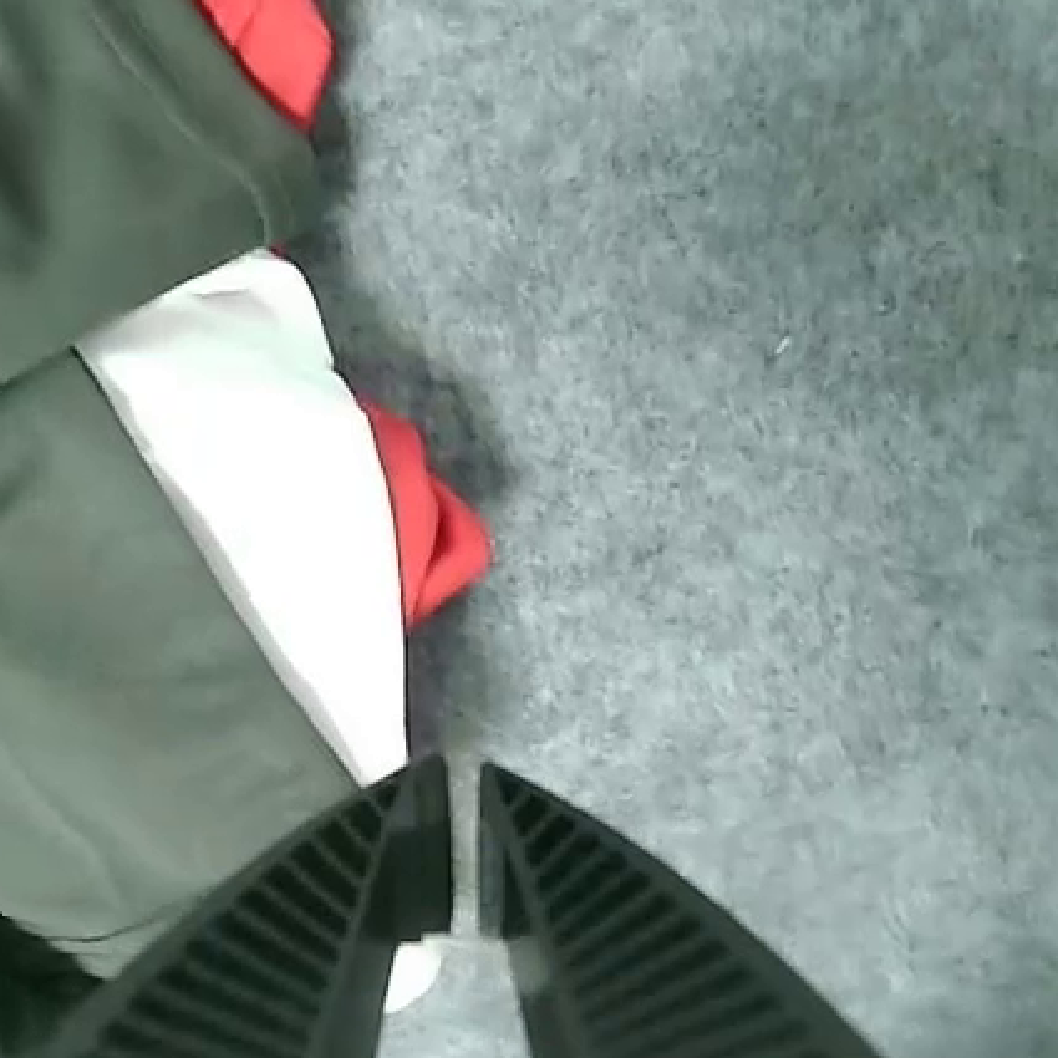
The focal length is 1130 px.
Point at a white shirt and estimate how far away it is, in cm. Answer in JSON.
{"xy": [287, 526], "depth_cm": 17.2}
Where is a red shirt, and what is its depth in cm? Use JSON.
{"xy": [434, 536], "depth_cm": 18.2}
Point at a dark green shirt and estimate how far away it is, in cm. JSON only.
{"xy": [48, 673], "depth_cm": 17.3}
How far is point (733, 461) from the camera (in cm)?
19.7
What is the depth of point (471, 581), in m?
0.205
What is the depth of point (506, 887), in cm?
11.3
